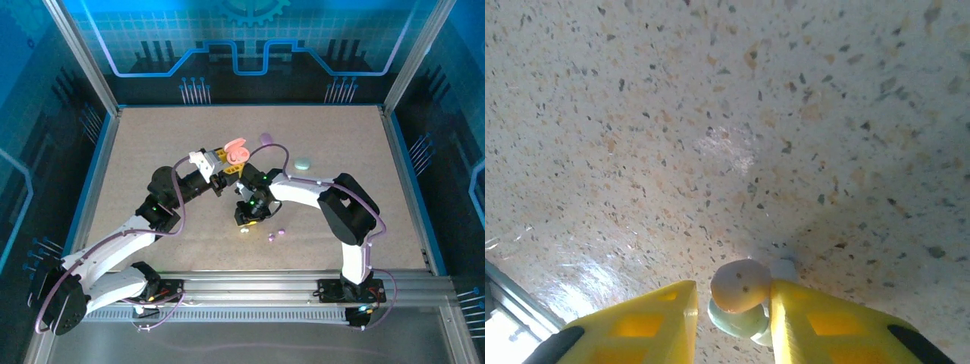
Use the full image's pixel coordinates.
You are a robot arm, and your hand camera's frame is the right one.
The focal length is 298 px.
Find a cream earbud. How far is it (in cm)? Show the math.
Pixel: (741, 286)
Opposite edges: (712, 297), (770, 274)
Size in the image = sqrt((770 - 712)^2 + (297 - 274)^2) = 62 px
True size: about 1.9 cm
Depth = focal length * true size / size in the image = 298 * 1.9 / 62 = 9.1 cm
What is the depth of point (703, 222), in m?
0.107
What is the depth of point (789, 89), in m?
0.074
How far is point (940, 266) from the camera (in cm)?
7.5
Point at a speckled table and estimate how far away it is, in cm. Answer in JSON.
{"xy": [712, 113], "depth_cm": 8.7}
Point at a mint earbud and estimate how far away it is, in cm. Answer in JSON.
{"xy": [731, 325], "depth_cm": 9.3}
